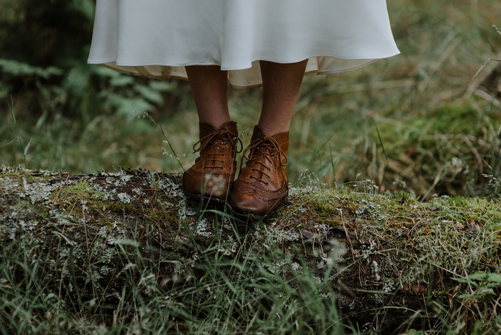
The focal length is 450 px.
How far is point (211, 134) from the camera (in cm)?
87.7
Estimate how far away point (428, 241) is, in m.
0.797
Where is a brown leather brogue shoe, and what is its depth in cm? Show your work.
Pixel: (262, 176)
Edge pixels: (249, 215), (274, 135)
Size in pixels = sqrt((274 - 249)^2 + (215 - 135)^2) = 84 px
True size: about 15.5 cm
Distance from the camera = focal length * true size / size in pixels = 450 * 15.5 / 84 = 83.0 cm
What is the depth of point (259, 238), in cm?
79.7
